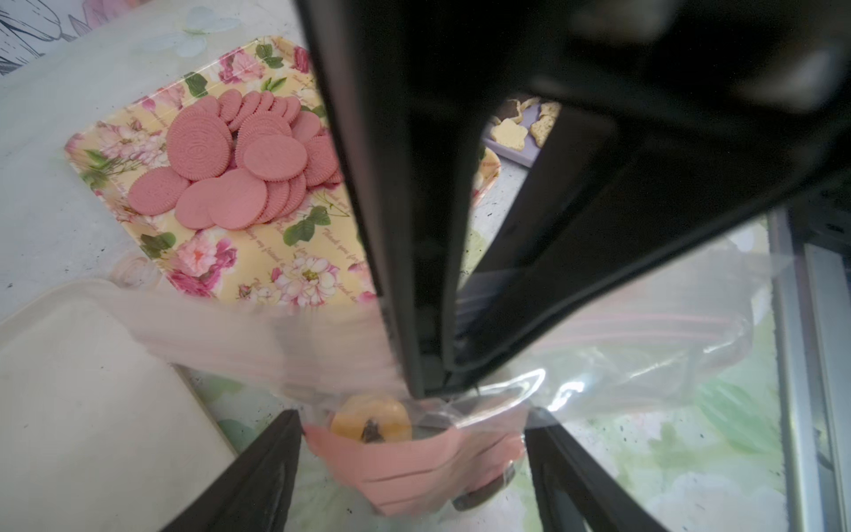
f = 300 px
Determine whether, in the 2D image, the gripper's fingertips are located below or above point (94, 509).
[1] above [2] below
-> [1] above
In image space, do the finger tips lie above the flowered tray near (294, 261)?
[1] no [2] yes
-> [1] no
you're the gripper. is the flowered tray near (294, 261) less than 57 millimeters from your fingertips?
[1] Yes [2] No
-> [2] No
